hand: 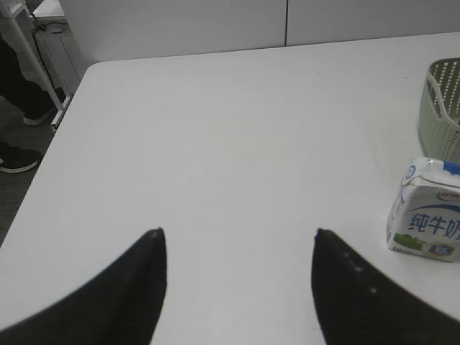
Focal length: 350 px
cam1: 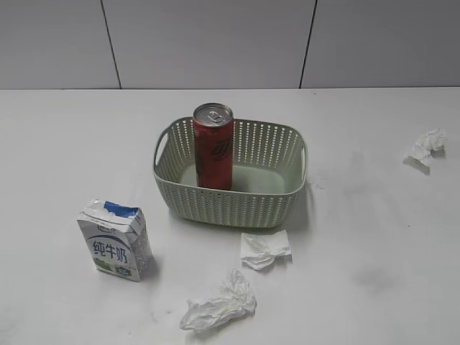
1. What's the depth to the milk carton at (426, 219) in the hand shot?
32.7 cm from the camera.
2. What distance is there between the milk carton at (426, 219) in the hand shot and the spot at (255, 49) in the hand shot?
Looks like 46.6 cm.
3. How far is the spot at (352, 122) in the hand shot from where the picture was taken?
Estimated at 51.3 cm.
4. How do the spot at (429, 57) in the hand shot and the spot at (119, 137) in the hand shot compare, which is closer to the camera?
The spot at (119, 137) in the hand shot is in front.
